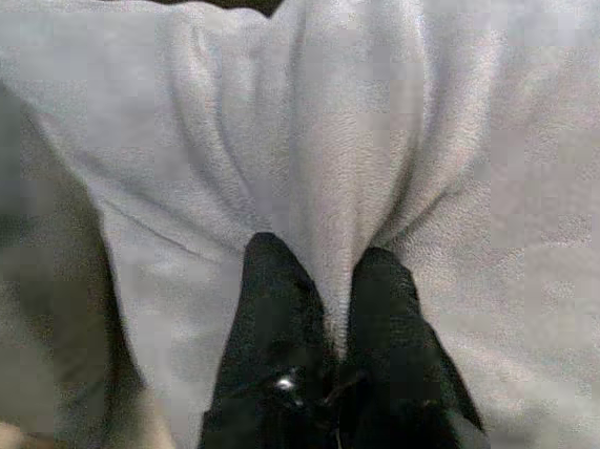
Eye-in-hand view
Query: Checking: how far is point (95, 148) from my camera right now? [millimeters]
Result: It's about 113 mm away.
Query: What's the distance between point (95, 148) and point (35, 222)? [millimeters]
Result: Roughly 189 mm.
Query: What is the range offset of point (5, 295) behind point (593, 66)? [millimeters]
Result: About 185 mm further away.
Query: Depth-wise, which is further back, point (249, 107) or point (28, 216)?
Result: Point (28, 216) is the farther one.
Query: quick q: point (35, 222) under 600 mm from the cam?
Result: yes
